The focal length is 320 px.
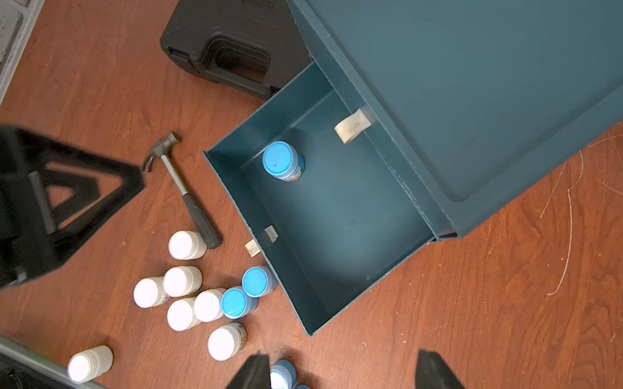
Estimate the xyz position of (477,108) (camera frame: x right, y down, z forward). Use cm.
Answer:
(9.3, -4.4, 16.6)

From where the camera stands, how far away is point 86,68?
542 millimetres

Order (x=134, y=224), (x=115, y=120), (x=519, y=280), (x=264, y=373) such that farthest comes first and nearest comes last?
(x=115, y=120)
(x=134, y=224)
(x=519, y=280)
(x=264, y=373)

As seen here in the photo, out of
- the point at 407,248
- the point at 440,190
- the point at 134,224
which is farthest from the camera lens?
the point at 134,224

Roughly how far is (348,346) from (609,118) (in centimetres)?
32.4

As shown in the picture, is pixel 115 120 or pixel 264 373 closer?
pixel 264 373

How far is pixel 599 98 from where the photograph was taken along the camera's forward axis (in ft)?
0.491

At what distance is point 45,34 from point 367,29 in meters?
0.623

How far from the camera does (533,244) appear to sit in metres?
0.336

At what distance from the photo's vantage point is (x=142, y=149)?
48.8 cm

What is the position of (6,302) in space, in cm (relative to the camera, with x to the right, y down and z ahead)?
(-42.5, 14.3, 49.9)

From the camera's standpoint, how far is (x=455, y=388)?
0.076m

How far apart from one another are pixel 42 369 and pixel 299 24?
0.537 metres

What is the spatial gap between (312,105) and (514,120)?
9.27 inches

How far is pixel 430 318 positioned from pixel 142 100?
0.493 m

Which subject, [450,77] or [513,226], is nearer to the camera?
[450,77]

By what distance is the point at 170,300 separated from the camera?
437mm

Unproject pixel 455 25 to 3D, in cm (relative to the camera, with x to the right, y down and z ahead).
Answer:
(8.5, -9.3, 17.7)

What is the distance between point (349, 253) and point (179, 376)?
270 millimetres

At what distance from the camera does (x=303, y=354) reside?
38.4 cm

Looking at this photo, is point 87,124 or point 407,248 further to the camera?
point 87,124

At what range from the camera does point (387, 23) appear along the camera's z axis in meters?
0.188

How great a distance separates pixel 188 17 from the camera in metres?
0.424
